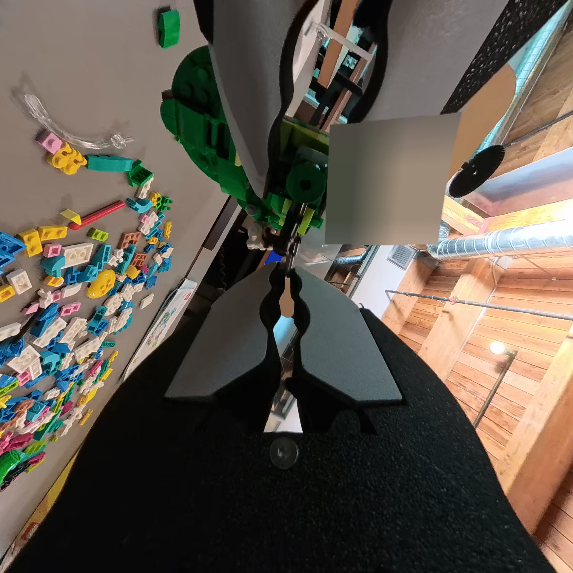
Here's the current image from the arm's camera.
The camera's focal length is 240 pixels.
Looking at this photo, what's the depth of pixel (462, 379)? 2.76m
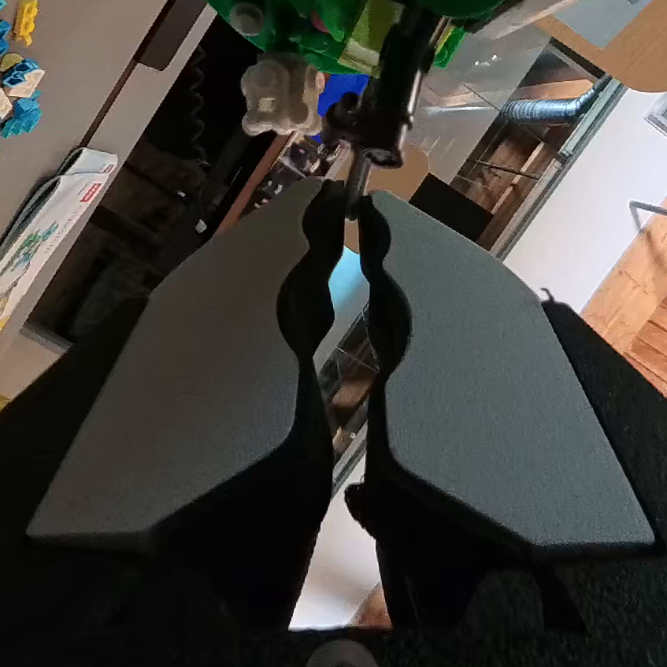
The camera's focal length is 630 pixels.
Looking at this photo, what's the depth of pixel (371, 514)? 0.08m
